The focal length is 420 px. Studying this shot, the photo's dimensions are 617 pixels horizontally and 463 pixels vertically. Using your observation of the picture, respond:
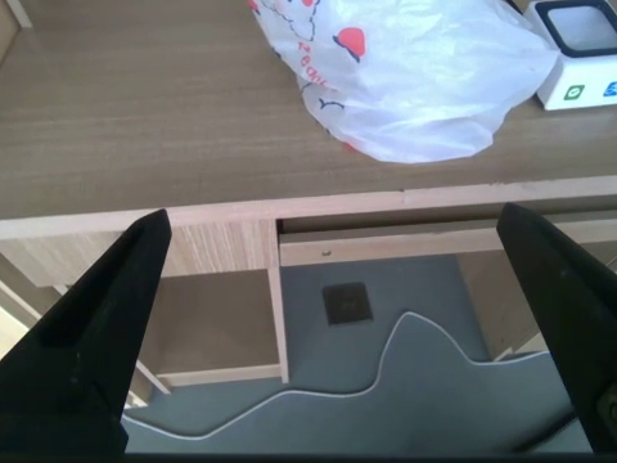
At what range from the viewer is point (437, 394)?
0.98 m

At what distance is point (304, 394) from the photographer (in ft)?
3.18

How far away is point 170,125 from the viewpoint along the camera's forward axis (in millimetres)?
441

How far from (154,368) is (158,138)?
60.3cm

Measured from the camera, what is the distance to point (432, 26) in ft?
1.07

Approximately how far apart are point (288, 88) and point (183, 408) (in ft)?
2.54

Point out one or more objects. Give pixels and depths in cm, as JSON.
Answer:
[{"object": "bag", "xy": [409, 77], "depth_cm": 34.6}]

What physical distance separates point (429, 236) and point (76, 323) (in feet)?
1.50

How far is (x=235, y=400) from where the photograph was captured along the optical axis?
955 millimetres

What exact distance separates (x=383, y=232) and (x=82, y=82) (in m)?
0.39

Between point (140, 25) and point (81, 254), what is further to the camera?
point (140, 25)

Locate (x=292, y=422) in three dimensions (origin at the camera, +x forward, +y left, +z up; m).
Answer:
(0.931, 0.035, -0.429)

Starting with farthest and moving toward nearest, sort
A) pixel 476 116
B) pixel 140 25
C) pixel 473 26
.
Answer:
pixel 140 25 → pixel 476 116 → pixel 473 26

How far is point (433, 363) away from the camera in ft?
3.36

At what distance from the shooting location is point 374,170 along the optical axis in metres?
0.41

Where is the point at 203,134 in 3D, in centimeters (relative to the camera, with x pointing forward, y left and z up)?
(43.4, 10.8, 10.0)

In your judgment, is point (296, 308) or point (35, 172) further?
point (296, 308)

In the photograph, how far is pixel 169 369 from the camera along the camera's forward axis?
86.2cm
